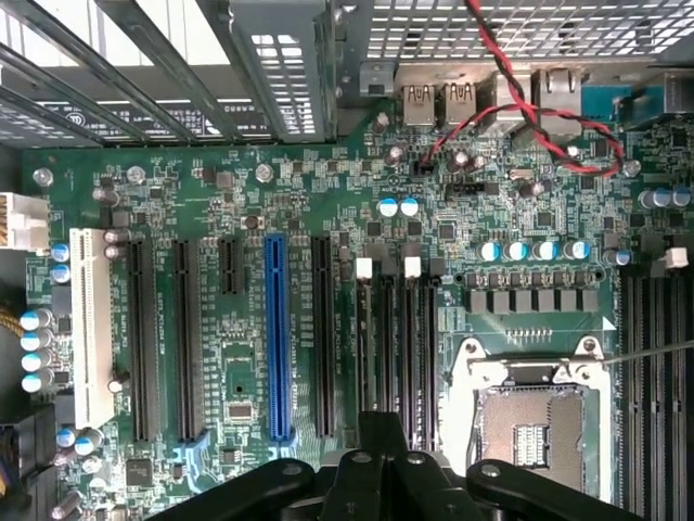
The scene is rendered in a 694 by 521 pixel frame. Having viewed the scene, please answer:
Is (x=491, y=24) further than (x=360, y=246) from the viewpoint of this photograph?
No

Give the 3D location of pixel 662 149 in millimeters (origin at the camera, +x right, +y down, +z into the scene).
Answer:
(149, -55, 199)

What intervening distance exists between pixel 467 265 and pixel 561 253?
0.044 m

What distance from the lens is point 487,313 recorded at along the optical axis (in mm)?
198

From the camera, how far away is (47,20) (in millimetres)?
96

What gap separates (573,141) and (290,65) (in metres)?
0.145

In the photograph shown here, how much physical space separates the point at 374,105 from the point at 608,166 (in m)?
0.113

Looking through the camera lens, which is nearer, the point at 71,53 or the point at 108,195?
the point at 71,53

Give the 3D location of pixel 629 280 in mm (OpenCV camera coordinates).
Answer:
(131, 7, 195)

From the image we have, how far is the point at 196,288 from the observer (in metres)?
0.193

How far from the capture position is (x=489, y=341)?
19.9 centimetres

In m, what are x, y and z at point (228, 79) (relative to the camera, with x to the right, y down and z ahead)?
(-0.035, -0.056, 0.128)

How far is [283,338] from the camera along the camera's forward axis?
0.622 ft

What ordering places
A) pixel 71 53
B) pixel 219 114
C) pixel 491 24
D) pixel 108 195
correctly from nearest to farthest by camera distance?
pixel 71 53, pixel 491 24, pixel 219 114, pixel 108 195

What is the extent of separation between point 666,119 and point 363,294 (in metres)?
0.153

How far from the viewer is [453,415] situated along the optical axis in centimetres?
19.8

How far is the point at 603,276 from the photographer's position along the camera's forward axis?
199 millimetres

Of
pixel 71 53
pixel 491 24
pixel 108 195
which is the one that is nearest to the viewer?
pixel 71 53

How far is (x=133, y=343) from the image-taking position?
7.46 inches

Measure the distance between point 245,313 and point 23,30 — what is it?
0.127 meters

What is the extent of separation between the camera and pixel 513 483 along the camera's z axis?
0.096m

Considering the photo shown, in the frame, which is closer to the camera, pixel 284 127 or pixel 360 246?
pixel 284 127

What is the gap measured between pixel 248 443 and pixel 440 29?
0.612 ft
